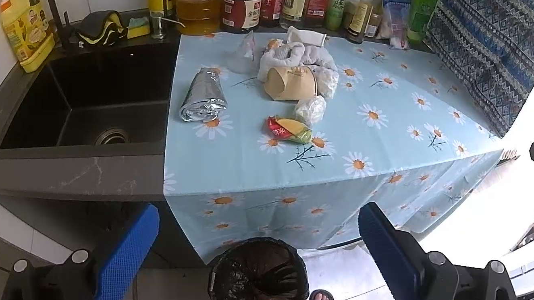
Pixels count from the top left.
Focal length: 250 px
the depth move for the red-yellow wrapper to reach the bin at [258, 282], relative to the camera, is farther
versus the paper cup, the bin at [258, 282] in camera depth: farther
In this shot, the vertical image direction of the red-yellow wrapper with respect to the paper cup is down.
The bin at [258, 282] is the target; the vertical direction the red-yellow wrapper needs to travel in the image is down.
